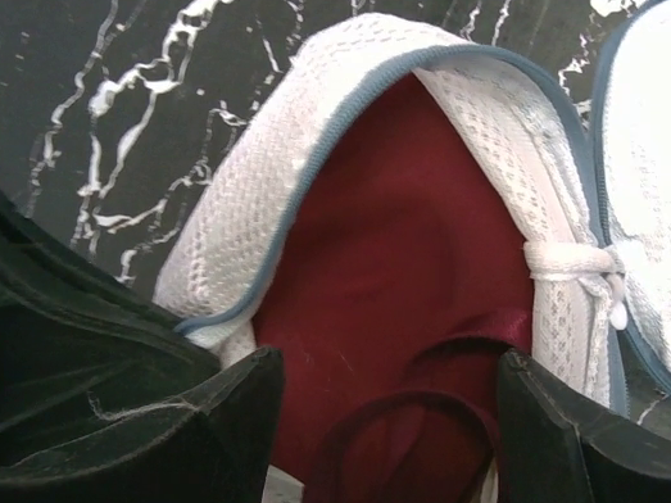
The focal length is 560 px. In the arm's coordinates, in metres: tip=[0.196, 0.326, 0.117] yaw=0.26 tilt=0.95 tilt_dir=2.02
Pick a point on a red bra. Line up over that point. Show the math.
Red bra: at (393, 315)
Going straight down, the gripper lands at: (406, 355)
Offset right in the image ≈ -0.005 m
Offset up in the image ≈ 0.012 m
Image right, in the arm's axes = (cos(yaw), sin(yaw)) = (cos(0.26), sin(0.26)) = (0.966, 0.257)
Image up, in the arm's axes = (-sin(yaw), cos(yaw)) = (-0.257, 0.966)
Move = offset right × image right + offset up × image up = -0.005 × (0.966, 0.257) + 0.012 × (-0.257, 0.966) = (-0.008, 0.010) m
Goal = tip + move = (0.196, 0.326) + (-0.008, 0.010) = (0.188, 0.336) m
Length of the move = √((-0.008)² + 0.010²) = 0.013 m
Lined up to begin with (within 0.02 m)? 0.013 < 0.02, so yes
